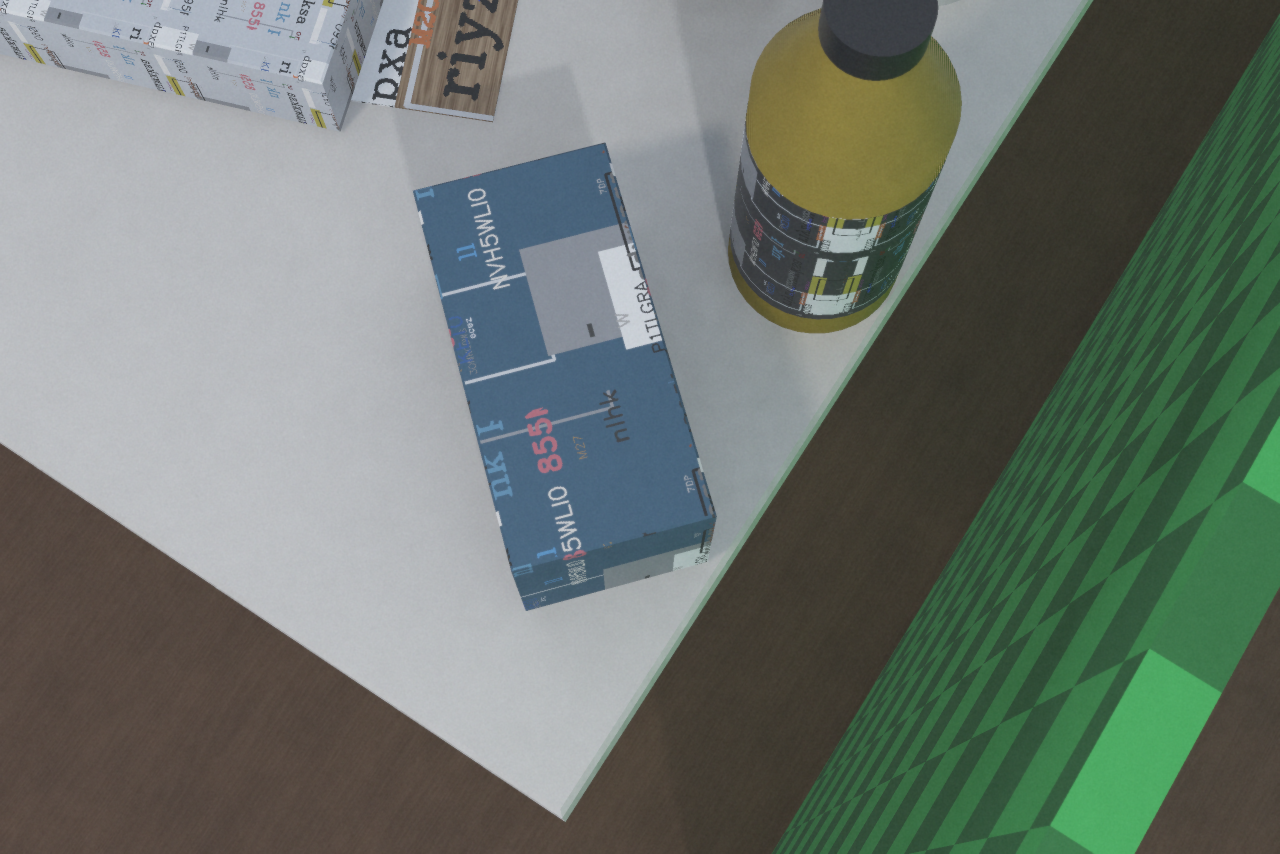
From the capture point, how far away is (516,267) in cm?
51.4

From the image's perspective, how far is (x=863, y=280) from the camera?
1.759 feet

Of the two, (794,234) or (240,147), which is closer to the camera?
(794,234)

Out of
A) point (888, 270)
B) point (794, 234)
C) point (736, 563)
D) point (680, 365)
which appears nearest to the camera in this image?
point (794, 234)

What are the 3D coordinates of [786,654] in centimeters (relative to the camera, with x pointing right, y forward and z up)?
(12.9, 144.4, -20.0)

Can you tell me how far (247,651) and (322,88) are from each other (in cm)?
95.9

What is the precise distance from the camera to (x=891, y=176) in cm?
46.5

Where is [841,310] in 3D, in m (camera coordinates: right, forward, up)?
(0.069, 0.560, 0.040)

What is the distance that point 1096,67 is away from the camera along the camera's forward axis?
1.61 m

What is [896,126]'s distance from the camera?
453 millimetres

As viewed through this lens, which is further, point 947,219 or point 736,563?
point 736,563

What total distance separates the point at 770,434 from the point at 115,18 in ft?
0.89

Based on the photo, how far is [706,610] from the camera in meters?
1.46

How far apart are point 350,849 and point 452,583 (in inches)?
35.98

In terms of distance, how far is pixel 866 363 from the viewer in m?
1.52

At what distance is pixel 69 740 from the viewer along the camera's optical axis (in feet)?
4.66

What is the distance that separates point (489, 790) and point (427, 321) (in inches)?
35.48
